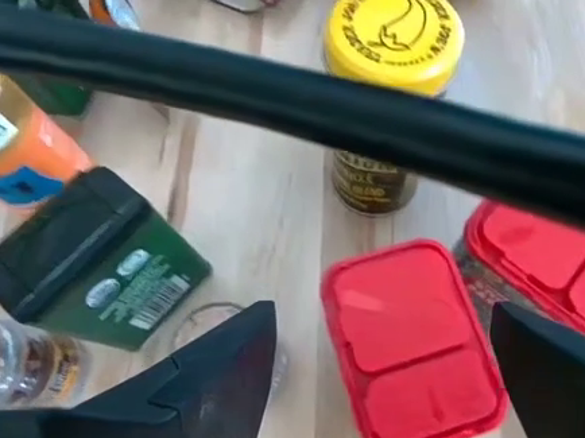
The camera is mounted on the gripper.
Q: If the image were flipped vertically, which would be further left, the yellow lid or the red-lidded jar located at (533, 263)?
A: the yellow lid
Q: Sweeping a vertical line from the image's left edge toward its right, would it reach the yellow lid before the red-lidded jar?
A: yes
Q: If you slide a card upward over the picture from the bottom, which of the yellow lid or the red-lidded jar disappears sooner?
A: the red-lidded jar
